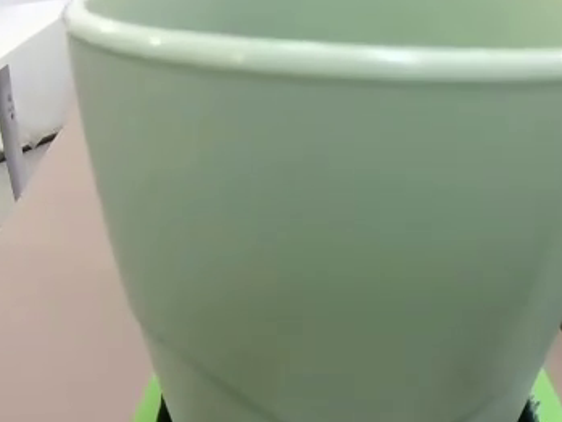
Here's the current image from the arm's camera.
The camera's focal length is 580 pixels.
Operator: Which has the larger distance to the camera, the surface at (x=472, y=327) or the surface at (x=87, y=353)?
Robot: The surface at (x=87, y=353).
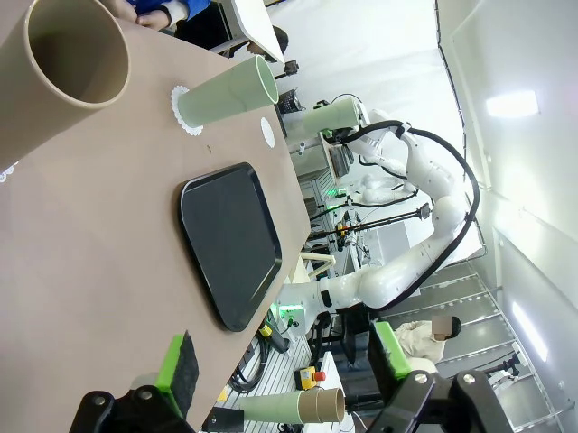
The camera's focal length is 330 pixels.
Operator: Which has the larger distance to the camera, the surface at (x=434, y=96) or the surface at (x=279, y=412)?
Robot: The surface at (x=434, y=96).
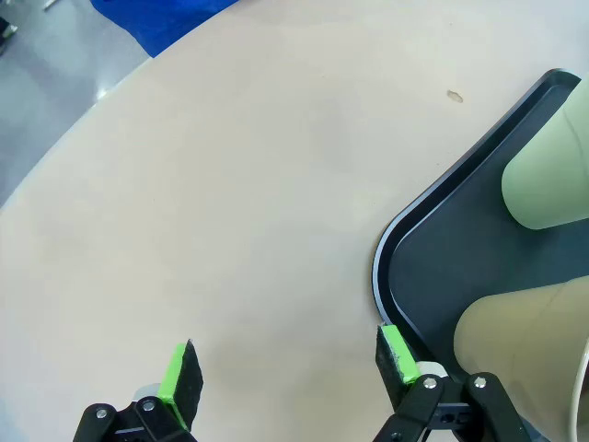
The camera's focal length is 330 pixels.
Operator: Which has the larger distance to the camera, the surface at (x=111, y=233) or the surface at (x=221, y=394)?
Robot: The surface at (x=111, y=233).
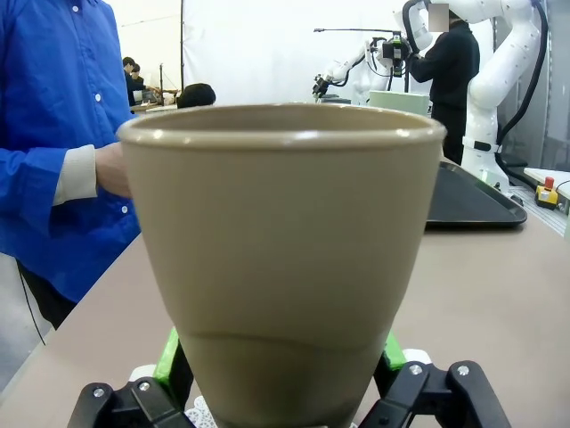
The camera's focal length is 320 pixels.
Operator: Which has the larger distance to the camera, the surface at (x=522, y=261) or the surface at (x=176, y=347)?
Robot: The surface at (x=522, y=261).
